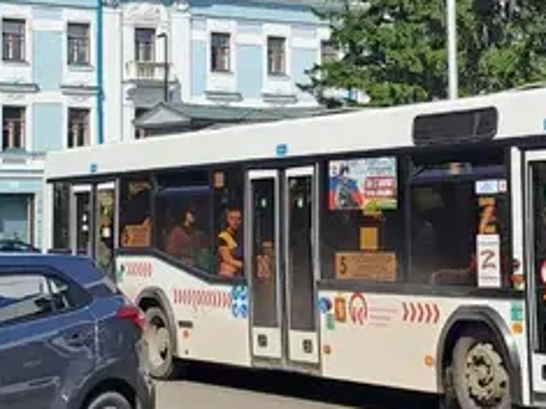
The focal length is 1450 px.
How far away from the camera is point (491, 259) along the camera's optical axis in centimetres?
1178

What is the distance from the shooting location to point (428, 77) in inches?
1348

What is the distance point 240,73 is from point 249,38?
158 cm

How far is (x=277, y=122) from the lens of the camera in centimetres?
1522

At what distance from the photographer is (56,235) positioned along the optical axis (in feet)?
63.4

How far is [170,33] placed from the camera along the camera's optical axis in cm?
6051

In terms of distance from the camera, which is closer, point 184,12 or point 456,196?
point 456,196

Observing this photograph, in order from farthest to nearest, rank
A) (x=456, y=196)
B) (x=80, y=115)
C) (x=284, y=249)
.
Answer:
(x=80, y=115)
(x=284, y=249)
(x=456, y=196)

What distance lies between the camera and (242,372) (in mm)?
17737

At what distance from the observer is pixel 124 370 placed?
409 inches

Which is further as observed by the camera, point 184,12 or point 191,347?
point 184,12

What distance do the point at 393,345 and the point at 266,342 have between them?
2287 mm

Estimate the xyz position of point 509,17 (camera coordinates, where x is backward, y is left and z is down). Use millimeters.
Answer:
(-34583, -5714, -4536)

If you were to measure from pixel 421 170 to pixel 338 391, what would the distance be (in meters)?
3.68

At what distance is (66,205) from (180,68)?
4206cm

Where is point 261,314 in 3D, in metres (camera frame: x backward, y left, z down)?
(-14.99, 0.11, 1.13)

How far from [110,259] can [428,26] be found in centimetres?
1792

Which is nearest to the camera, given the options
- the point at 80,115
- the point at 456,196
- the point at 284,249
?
the point at 456,196

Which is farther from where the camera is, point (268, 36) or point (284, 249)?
point (268, 36)

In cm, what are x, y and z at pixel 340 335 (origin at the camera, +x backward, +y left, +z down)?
(-1367, -64, 123)

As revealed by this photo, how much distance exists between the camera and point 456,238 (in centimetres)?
1220

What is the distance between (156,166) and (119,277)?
171cm

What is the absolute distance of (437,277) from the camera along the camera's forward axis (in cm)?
1244
